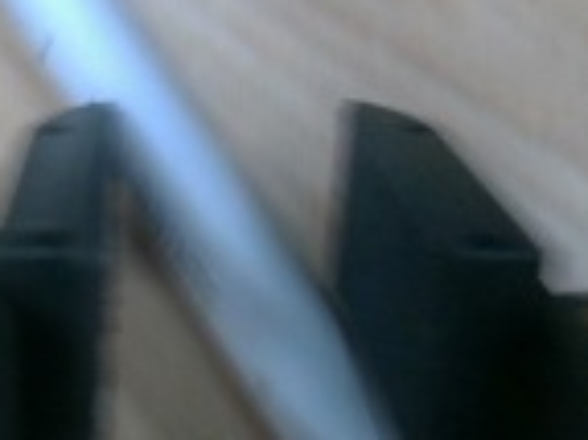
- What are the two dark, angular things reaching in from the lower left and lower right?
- They look like the fingers of the gripper that the camera is mounted on.
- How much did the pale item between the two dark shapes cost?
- The photo can't tell us what it cost.
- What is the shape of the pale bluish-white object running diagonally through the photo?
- It is long, narrow and straight, like a rod.
- So how far away from us is the white pen seen at (x=174, y=207) in this picture?
- approximately 0.109 meters
- Which sits in front relative to the camera, the spot at pixel (x=187, y=351) or the spot at pixel (x=6, y=380)?
- the spot at pixel (x=6, y=380)
